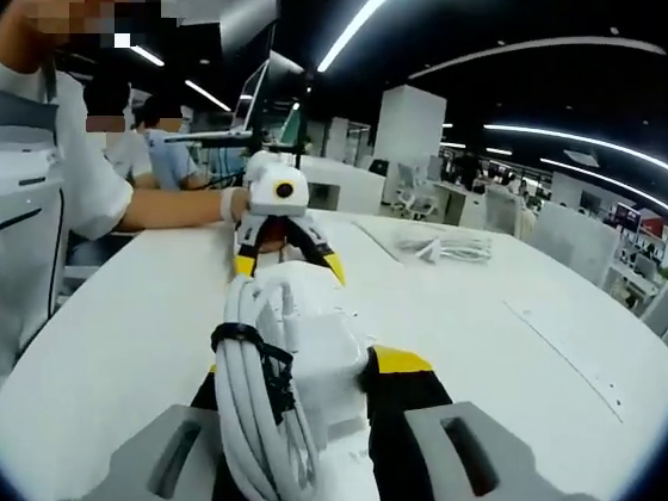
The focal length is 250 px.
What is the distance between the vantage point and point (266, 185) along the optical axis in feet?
1.037

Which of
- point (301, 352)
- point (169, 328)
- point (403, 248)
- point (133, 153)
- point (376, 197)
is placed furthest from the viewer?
point (376, 197)

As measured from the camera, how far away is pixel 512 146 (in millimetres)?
4013

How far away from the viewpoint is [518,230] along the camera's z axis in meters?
1.446

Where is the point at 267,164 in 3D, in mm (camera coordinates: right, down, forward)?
(-90, -118, 322)

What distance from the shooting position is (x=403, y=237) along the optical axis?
47.7 cm

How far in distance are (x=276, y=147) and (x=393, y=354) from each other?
64.20 inches

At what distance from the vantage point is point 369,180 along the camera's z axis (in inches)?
85.42

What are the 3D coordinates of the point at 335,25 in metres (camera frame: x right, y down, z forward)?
(0.077, -3.246, 2.567)

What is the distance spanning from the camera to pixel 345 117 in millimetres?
5021

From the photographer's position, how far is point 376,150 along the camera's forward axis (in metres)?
5.082

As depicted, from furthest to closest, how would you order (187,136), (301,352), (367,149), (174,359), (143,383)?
(367,149) → (187,136) → (174,359) → (143,383) → (301,352)

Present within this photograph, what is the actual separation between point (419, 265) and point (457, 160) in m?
5.010

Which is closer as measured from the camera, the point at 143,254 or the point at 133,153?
the point at 143,254

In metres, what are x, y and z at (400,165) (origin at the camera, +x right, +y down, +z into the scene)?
(1.138, -1.442, 4.024)

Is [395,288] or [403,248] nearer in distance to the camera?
[395,288]

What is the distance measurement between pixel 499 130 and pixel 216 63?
6.098m

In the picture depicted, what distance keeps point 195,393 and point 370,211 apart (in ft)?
7.318

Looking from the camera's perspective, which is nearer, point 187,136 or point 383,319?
point 383,319

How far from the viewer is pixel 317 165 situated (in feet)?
7.444

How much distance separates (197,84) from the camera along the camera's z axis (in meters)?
4.142

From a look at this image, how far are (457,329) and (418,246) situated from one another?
8.97 inches

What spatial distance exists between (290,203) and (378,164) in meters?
4.064
